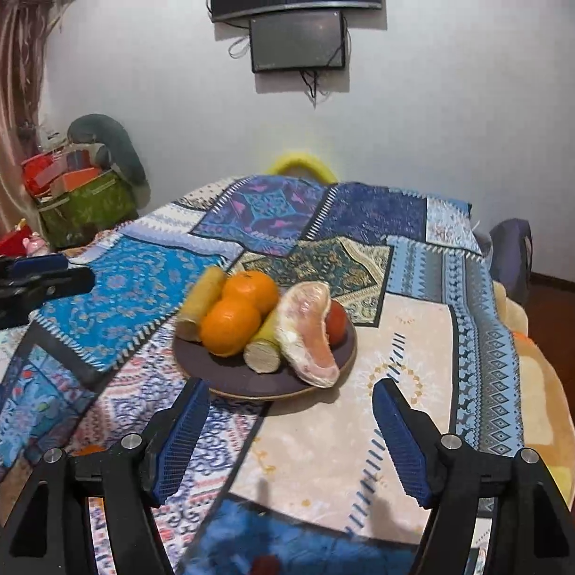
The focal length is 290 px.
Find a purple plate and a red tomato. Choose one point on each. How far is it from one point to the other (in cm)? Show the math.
Purple plate: at (228, 377), depth ≈ 25.8 cm
Red tomato: at (338, 317), depth ≈ 27.8 cm
Gap in the image plane ≈ 11.6 cm
Depth gap = 27.8 - 25.8 = 2.0 cm
Total distance = √(gap in the image plane² + depth gap²) = √(11.6² + 2.0²) = 11.8 cm
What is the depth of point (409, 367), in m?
0.270
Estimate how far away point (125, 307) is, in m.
0.353
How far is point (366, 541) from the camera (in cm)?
15.7
